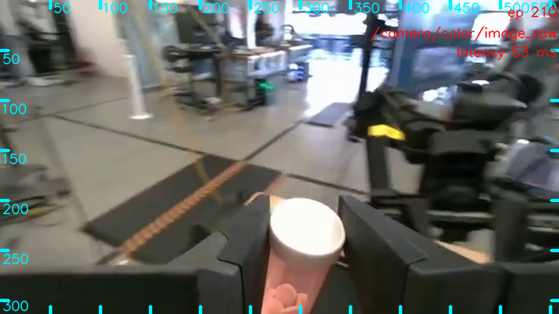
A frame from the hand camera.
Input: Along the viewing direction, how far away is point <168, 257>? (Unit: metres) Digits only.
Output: 1.76
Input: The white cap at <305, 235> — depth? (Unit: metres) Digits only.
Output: 0.09
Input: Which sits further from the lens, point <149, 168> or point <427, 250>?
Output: point <149, 168>
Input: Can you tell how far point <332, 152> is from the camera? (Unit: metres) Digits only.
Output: 3.26
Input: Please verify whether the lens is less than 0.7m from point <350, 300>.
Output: Yes
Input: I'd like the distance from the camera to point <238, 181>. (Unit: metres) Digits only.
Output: 2.63
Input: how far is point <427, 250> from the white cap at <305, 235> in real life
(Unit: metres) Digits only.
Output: 0.04
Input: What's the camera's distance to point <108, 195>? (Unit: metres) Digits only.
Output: 2.39
